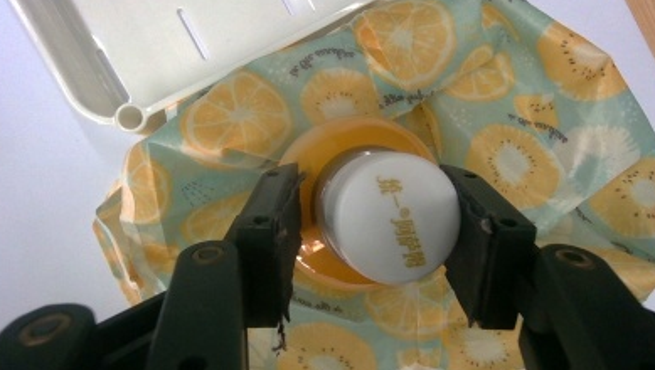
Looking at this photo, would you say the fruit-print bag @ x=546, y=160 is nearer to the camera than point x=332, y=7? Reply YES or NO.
YES.

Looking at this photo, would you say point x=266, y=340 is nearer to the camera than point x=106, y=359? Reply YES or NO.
NO.

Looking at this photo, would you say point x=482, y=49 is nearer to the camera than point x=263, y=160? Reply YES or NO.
NO.

